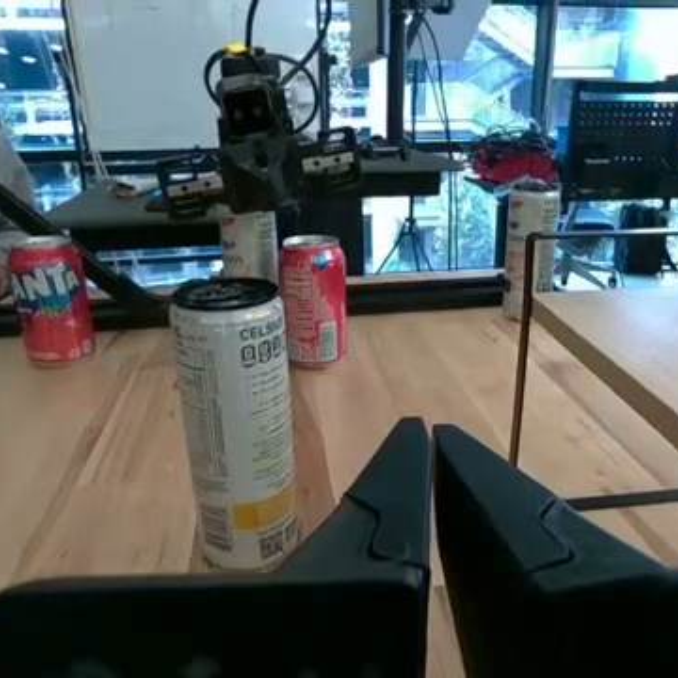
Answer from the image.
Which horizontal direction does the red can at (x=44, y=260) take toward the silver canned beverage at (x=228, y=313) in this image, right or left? right
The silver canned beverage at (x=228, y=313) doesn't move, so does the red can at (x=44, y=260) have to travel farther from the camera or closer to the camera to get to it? closer
